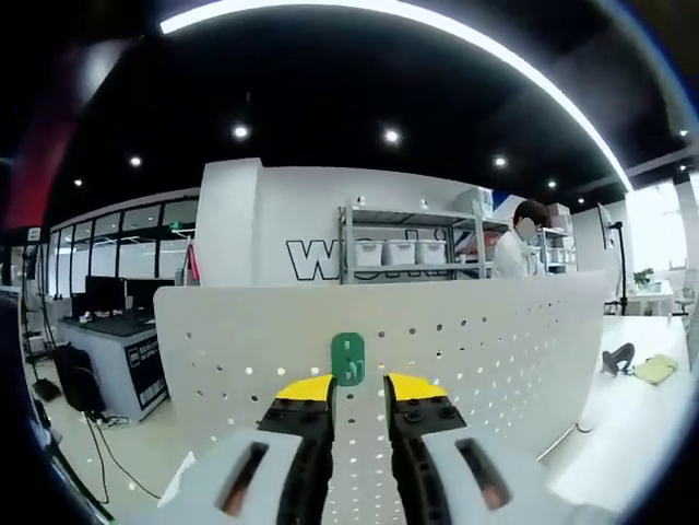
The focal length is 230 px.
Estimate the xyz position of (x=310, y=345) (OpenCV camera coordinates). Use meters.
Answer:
(-0.033, 0.057, 0.161)

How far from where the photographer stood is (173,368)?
0.449 feet

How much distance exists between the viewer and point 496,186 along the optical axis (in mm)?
3454

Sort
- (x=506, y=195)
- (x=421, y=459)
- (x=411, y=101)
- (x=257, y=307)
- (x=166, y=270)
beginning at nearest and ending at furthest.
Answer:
1. (x=421, y=459)
2. (x=257, y=307)
3. (x=411, y=101)
4. (x=166, y=270)
5. (x=506, y=195)

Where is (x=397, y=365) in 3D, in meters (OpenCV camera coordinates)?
(0.033, 0.079, 0.172)

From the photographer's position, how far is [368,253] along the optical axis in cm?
216.6

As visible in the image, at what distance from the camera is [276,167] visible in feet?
8.565

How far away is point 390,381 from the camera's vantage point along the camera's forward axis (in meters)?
0.094

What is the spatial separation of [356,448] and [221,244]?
2450mm

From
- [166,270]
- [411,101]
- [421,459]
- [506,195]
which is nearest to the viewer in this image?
[421,459]

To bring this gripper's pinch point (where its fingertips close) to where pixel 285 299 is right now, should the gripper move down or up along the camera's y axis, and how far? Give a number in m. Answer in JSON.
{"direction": "up", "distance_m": 0.028}

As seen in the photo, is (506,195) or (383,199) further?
(506,195)

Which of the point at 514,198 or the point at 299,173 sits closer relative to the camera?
the point at 299,173

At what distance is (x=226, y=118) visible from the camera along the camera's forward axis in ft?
6.282

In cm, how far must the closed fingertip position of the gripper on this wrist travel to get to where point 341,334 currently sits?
4.1

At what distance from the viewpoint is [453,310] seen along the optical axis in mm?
184

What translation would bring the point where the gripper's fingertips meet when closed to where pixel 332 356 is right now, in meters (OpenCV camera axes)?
(-0.015, 0.015, 0.038)

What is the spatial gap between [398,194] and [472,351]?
9.678 ft

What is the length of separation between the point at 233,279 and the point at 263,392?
2.297 m

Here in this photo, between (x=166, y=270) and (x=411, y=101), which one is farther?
(x=166, y=270)

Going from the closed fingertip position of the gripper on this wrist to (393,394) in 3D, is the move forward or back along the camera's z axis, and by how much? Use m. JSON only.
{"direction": "back", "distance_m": 0.041}

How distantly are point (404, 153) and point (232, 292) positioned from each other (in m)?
3.257

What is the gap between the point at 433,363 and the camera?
0.584 feet

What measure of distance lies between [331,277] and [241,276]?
39.49 inches

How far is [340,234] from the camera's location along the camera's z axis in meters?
2.680

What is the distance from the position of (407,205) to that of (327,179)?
1.096 m

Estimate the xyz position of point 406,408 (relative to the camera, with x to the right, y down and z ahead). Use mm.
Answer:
(18, 50, 70)
